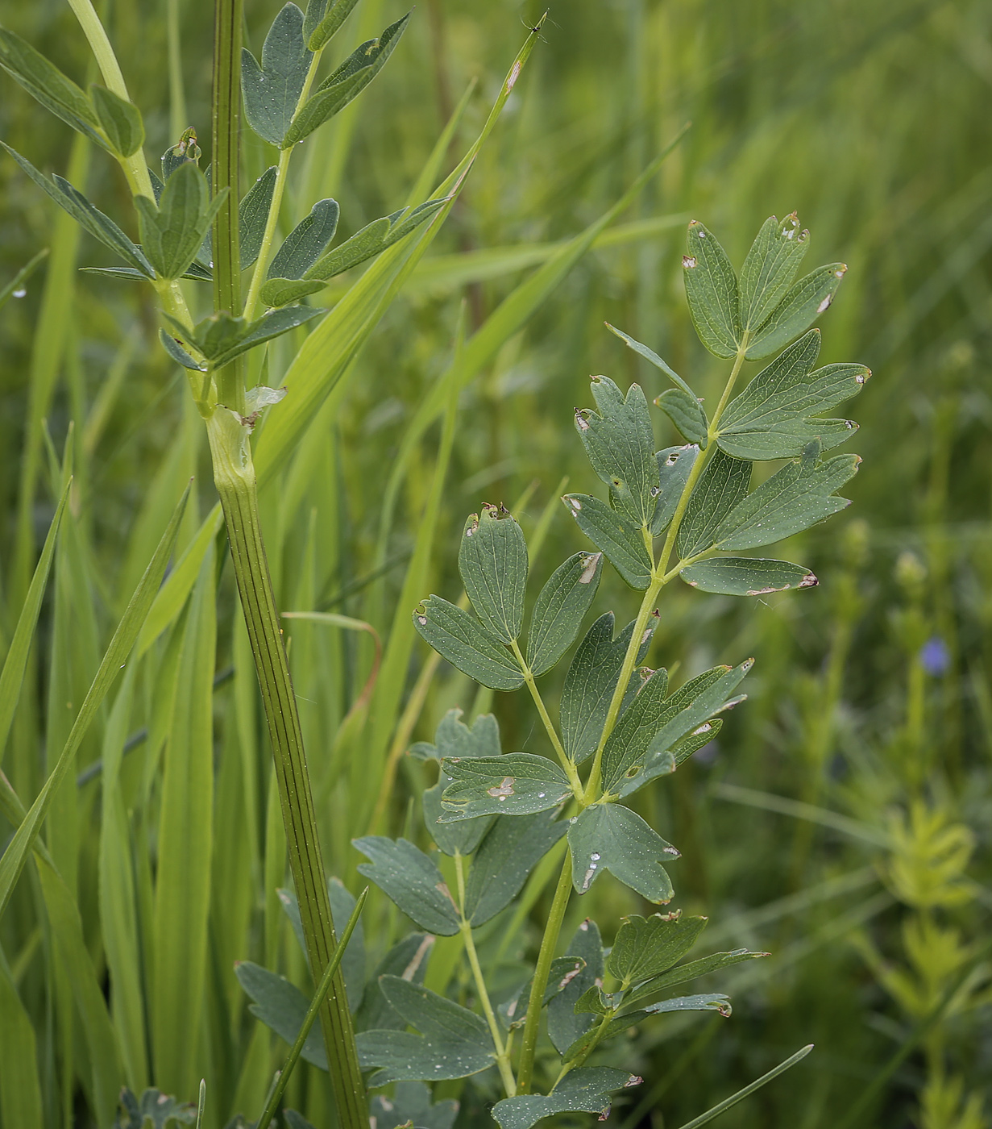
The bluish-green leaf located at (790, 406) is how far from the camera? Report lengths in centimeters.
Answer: 25.9cm
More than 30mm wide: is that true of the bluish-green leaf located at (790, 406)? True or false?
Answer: false
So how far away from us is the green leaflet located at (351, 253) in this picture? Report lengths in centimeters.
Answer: 24.6cm
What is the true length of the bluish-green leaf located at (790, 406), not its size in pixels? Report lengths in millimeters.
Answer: 27mm
